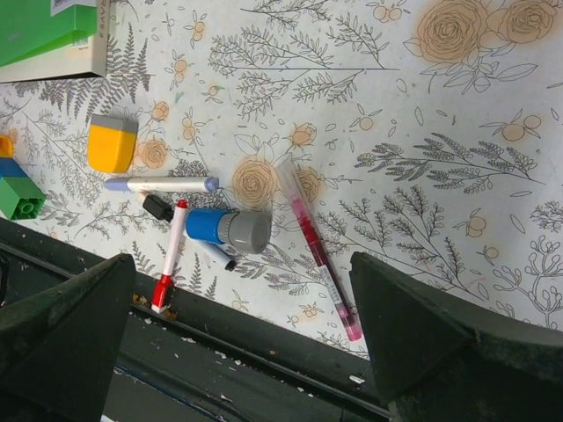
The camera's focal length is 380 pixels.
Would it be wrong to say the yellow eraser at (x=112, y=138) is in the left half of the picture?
no
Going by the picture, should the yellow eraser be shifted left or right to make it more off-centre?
left
